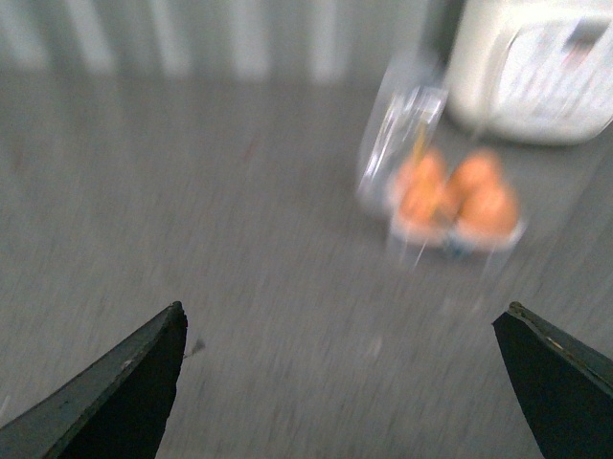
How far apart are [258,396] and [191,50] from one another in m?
0.68

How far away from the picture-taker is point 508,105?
0.45 meters

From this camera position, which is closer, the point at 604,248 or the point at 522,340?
the point at 522,340

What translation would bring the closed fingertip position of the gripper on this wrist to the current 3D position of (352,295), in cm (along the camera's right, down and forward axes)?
(2.4, 2.0, 16.6)

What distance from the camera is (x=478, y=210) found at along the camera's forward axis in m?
0.27

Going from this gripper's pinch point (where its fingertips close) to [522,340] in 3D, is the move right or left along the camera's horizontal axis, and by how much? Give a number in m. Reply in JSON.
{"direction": "right", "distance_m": 0.043}

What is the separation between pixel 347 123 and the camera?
20.66 inches

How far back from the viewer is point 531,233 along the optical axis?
1.098 feet

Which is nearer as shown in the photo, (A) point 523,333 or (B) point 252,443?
(A) point 523,333

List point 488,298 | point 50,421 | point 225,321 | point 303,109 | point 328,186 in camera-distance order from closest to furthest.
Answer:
point 50,421
point 225,321
point 488,298
point 328,186
point 303,109

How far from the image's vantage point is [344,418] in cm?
19.8

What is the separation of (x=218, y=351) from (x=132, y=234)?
14.2 cm

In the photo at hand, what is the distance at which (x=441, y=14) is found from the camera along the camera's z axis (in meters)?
0.63

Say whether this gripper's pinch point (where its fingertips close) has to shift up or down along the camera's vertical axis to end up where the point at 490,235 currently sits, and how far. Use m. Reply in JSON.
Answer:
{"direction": "up", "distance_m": 0.021}

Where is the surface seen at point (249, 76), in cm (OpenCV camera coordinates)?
(-10.3, -29.2, 69.6)

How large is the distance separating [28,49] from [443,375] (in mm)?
896

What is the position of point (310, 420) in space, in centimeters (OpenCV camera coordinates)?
(0.3, 9.5, 19.6)

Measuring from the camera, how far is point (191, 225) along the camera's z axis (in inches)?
12.81

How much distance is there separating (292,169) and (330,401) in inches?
10.29

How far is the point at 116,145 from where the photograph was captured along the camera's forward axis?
1.455 feet

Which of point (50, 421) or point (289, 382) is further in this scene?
point (289, 382)

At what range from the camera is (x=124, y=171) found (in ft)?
1.30

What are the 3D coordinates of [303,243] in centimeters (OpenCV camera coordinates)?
(-0.2, 0.6, 31.0)

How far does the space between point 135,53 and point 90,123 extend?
29.1 cm

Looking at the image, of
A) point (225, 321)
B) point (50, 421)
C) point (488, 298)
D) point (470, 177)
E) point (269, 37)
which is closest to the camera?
point (50, 421)

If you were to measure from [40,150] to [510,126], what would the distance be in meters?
0.56

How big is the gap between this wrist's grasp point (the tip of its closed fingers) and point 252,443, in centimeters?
12.2
